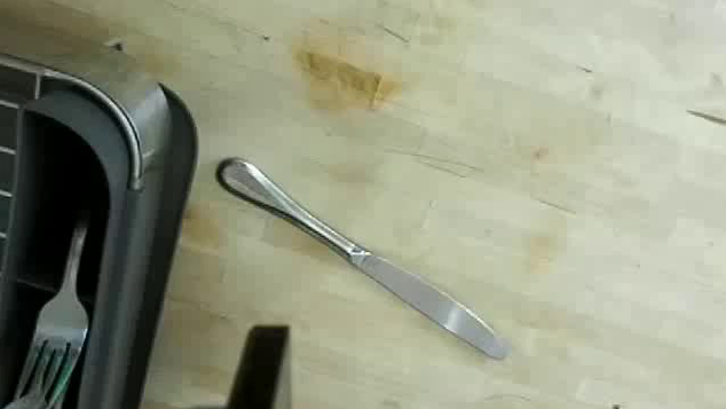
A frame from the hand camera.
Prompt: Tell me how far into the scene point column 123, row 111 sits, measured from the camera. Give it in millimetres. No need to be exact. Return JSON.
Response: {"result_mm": 448}

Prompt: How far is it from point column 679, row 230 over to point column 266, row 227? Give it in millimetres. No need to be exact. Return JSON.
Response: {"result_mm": 286}

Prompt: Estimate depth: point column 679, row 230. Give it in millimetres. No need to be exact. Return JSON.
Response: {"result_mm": 578}

